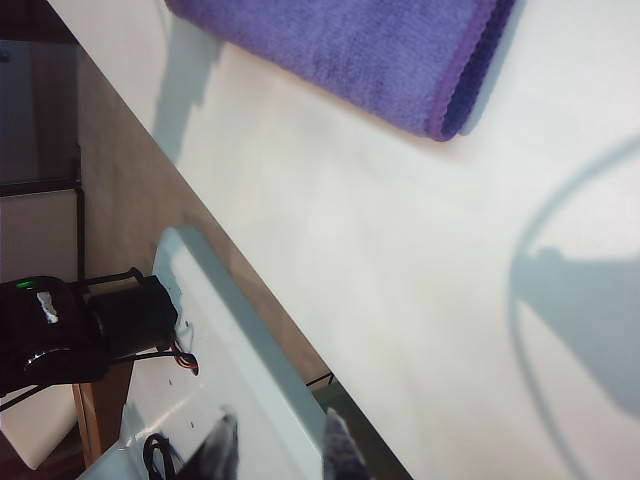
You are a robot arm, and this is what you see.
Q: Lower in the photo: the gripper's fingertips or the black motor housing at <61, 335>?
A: In the photo, the gripper's fingertips appear lower than the black motor housing at <61, 335>.
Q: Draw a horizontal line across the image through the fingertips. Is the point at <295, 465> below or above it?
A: The point at <295, 465> appears below the fingertips in the image.
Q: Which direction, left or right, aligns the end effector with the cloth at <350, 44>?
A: I'm going with right.
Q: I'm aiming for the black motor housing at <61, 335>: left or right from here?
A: Left, no doubt.
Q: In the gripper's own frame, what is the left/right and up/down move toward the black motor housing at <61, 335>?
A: Go 18.9 cm to the left and 15.5 cm down.
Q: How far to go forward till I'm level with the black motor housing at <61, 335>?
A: 18.3 cm from the fingertips.
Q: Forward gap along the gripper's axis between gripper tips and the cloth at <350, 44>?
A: Approx. 12.5 cm.
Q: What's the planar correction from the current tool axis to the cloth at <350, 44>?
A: Aligning the claw with the cloth at <350, 44> in the gripper's own frame takes 1.6 cm to the right and 5.4 cm up.
